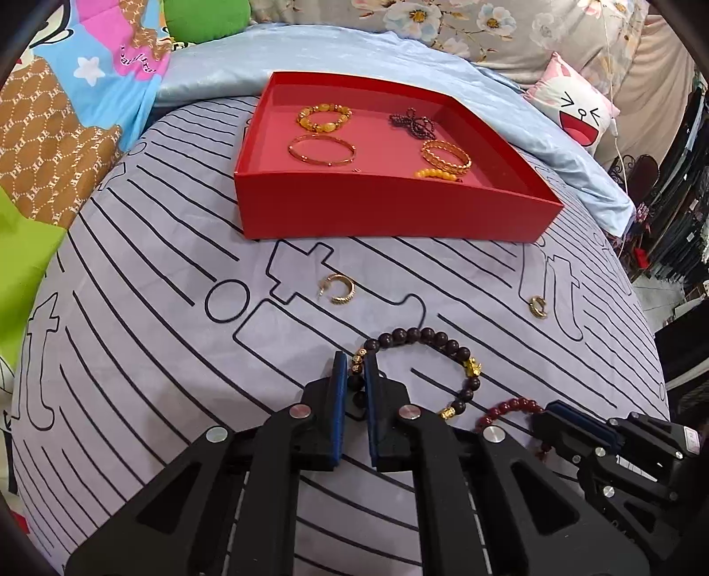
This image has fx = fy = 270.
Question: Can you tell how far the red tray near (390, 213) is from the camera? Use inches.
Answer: 6.1 inches

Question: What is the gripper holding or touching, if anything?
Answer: Possibly a dark beaded bracelet

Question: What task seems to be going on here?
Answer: The gripper seems to be picking up jewelry from the bed to put it in the red box.

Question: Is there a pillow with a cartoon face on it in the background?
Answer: Yes, a pink and white one

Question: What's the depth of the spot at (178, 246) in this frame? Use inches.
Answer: 5.7 inches

